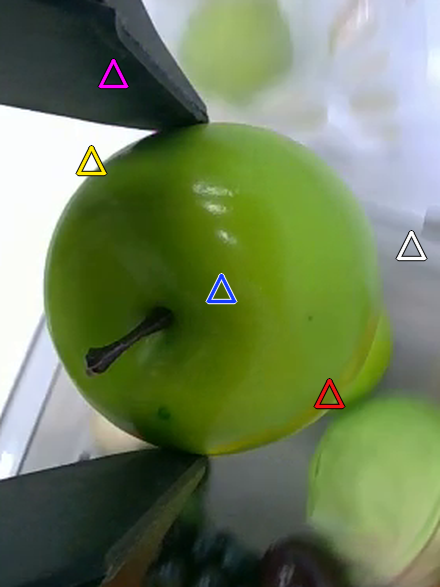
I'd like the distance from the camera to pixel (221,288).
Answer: 11.2 centimetres
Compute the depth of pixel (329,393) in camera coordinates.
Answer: 12.6 centimetres
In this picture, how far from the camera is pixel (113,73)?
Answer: 10.8 centimetres
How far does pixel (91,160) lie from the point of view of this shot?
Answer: 42.1 centimetres
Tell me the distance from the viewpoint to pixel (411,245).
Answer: 30.4 centimetres
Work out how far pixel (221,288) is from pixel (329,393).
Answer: 3.4 centimetres
